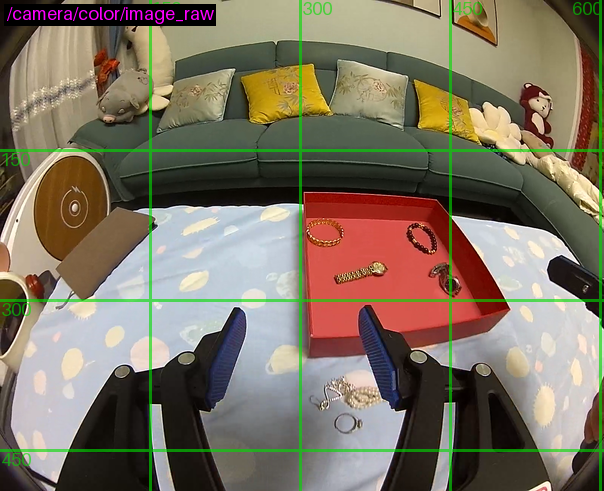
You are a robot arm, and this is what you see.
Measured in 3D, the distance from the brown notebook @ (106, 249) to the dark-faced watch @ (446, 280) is 53.7 centimetres.
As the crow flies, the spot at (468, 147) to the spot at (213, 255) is 122.5 centimetres.
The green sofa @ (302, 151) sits 81.5 centimetres from the camera.
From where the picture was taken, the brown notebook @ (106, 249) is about 30.1 centimetres away.
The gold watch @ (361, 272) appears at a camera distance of 29.2 centimetres.
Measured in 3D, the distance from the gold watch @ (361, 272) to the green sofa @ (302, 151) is 66.6 centimetres.
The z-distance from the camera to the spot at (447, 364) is 19.9 centimetres.
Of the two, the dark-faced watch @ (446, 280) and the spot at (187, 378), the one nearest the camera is the spot at (187, 378).
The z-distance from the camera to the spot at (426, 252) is 32.7 centimetres.
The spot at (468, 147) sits 86.8 centimetres from the camera.
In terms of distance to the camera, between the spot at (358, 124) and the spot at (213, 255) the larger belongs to the spot at (358, 124).
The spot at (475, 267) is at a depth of 26.0 centimetres.
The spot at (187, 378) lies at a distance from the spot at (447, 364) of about 25.0 centimetres.
